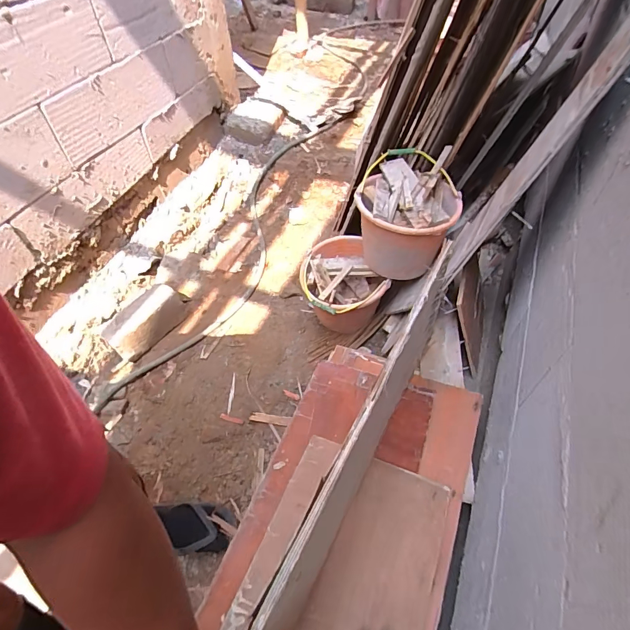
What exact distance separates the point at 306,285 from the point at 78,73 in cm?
103.7

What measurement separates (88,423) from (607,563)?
1.310 ft

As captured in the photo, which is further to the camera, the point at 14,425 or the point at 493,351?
the point at 493,351

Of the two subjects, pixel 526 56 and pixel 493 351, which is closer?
pixel 493 351

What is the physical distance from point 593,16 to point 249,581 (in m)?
1.845

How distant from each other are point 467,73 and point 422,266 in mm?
536

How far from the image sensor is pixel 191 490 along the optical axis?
3.547 feet

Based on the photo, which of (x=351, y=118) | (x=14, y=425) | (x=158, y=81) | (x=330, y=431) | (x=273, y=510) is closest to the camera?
(x=14, y=425)

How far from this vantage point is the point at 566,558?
0.355 meters

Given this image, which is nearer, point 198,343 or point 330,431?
point 330,431

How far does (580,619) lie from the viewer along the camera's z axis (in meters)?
0.305

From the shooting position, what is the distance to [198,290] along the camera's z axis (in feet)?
5.369

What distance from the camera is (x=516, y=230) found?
146.5 centimetres

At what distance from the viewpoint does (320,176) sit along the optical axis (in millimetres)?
2055

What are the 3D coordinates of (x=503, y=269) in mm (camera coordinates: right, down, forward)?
(743, -179, 1501)

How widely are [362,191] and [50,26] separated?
42.09 inches

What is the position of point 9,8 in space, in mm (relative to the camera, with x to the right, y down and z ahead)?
(-834, -839, 1038)

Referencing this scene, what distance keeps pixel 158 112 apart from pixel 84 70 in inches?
16.41

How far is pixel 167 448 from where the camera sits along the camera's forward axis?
1.173 metres

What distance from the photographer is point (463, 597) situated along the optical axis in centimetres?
63.5

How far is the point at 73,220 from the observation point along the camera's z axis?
4.450 ft

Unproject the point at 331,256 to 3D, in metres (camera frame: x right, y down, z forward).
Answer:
(0.056, -0.202, 1.309)

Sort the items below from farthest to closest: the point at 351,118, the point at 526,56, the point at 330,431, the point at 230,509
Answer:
the point at 351,118
the point at 526,56
the point at 230,509
the point at 330,431
